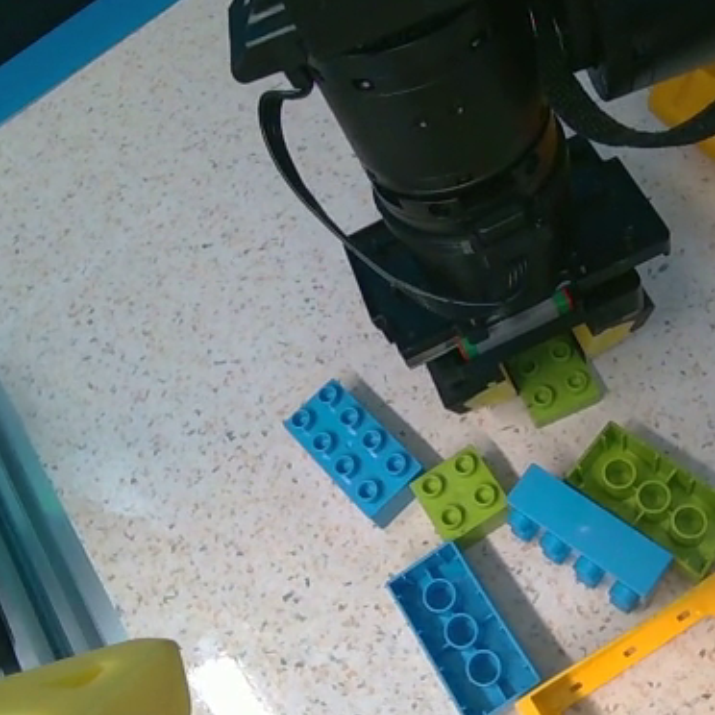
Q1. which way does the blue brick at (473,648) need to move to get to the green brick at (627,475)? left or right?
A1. right

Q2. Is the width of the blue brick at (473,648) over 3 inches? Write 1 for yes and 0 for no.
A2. 0

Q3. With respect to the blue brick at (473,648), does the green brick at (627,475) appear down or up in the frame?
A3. up

